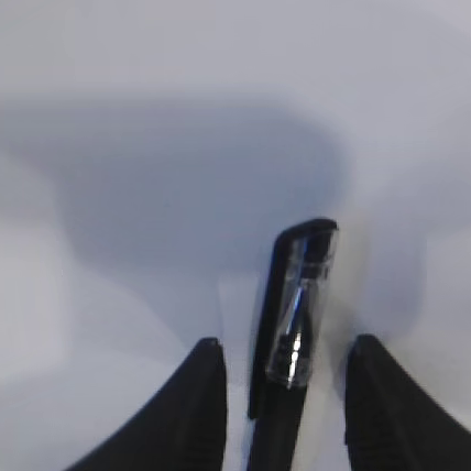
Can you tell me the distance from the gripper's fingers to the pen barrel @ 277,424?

0.6 in, roughly.

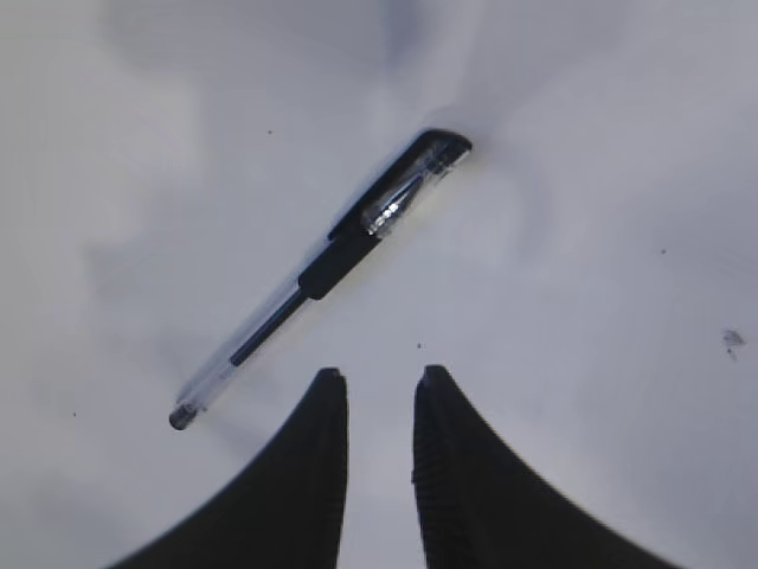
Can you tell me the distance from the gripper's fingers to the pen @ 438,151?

2.7 in, roughly.

